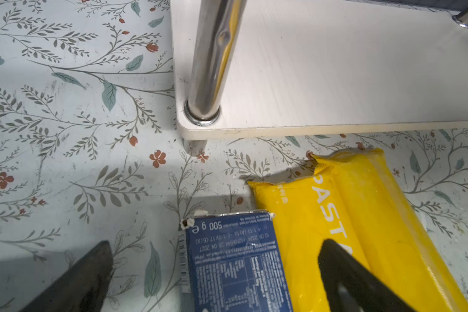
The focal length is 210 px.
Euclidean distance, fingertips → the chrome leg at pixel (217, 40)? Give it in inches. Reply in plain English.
I estimate 3.7 inches.
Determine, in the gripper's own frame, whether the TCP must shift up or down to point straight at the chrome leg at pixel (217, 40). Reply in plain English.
It's up.
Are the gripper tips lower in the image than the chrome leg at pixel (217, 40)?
Yes.
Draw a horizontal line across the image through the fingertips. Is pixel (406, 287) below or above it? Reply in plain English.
In the image, pixel (406, 287) is below the fingertips.
